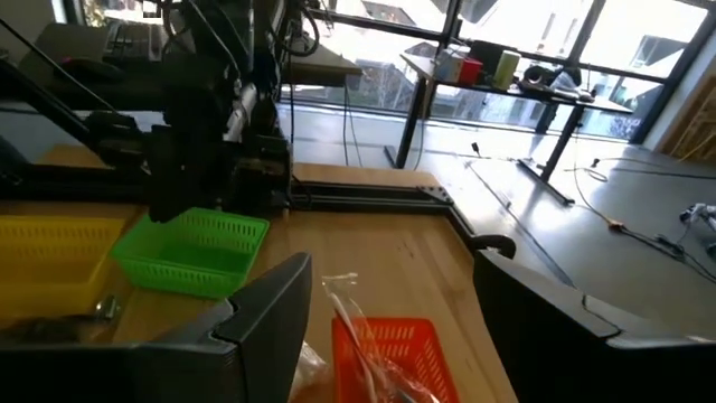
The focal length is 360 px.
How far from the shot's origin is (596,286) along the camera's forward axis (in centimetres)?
203.8

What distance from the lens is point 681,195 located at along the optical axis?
3.519m

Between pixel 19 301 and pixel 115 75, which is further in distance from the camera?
pixel 115 75

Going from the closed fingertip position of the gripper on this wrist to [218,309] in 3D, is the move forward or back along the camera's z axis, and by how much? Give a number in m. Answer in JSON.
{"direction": "back", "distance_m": 0.041}

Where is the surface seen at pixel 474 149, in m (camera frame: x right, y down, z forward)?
(1.070, -0.500, 3.515)

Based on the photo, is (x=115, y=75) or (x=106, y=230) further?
(x=115, y=75)

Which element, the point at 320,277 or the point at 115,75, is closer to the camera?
the point at 320,277

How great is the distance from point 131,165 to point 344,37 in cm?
326.4

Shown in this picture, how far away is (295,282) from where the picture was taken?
3.31 inches

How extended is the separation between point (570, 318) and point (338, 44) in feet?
11.672

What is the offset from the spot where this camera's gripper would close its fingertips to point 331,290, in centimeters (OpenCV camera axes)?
(-4.5, 7.5, 26.8)

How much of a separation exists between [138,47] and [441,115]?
3.132m

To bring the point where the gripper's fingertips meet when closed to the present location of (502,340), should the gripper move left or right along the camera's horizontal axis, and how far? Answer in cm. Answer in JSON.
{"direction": "right", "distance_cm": 2.3}

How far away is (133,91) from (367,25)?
2.859 metres

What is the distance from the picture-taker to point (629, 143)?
15.013 ft

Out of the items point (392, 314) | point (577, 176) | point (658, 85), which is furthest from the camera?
point (658, 85)

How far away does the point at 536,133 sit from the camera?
3934 millimetres

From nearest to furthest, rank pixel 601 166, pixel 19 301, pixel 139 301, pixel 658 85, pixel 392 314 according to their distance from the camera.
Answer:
pixel 19 301
pixel 139 301
pixel 392 314
pixel 601 166
pixel 658 85

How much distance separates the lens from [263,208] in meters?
0.602

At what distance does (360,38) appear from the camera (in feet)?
10.823

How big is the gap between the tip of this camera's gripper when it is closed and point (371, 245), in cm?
47.9

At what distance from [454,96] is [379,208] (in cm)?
325.3

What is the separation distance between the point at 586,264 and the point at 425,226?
2.010m

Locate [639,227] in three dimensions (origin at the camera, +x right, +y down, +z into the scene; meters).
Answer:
(2.098, 0.206, 2.735)

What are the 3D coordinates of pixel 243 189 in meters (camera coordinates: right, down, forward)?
(-0.197, -0.018, 0.586)

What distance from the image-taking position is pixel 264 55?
0.418 meters

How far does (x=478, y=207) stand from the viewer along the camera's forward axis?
2.572 metres
